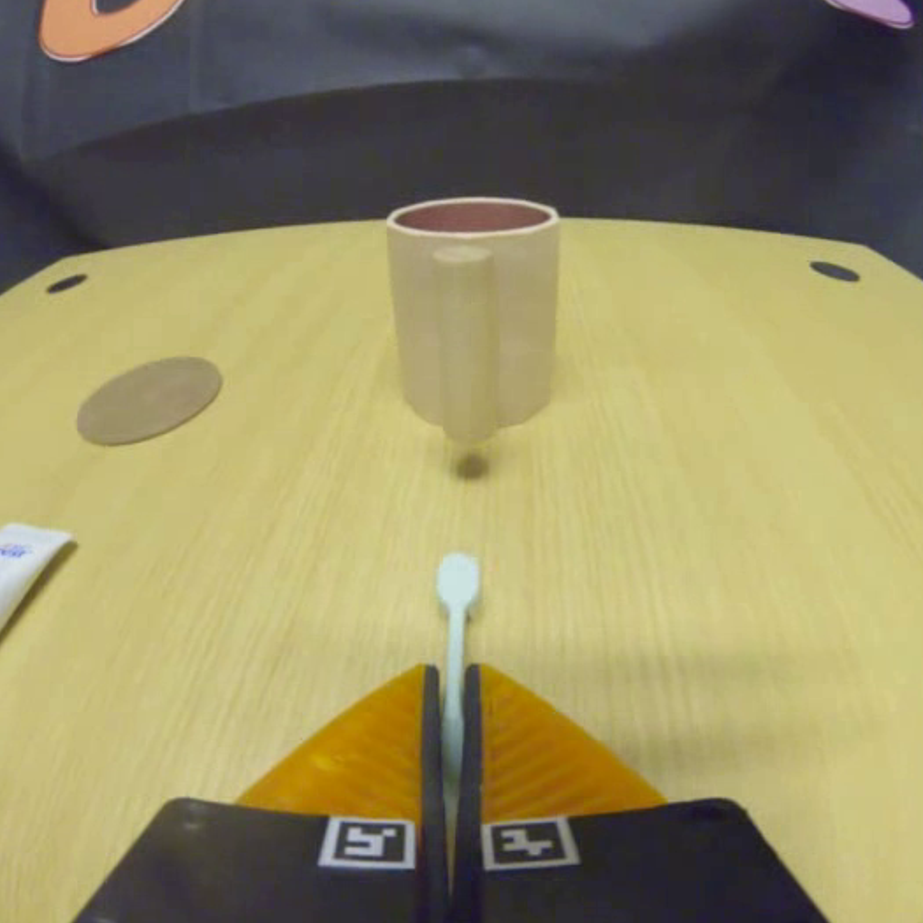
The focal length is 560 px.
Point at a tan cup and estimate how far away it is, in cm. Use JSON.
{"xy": [473, 312], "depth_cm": 19.0}
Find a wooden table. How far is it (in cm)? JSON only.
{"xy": [760, 487], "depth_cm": 21.0}
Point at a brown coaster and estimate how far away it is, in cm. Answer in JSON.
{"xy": [150, 399], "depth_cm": 28.4}
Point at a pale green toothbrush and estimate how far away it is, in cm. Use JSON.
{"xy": [456, 610], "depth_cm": 16.1}
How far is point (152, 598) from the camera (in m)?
0.173
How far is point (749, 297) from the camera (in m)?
0.376
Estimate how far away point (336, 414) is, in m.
0.265
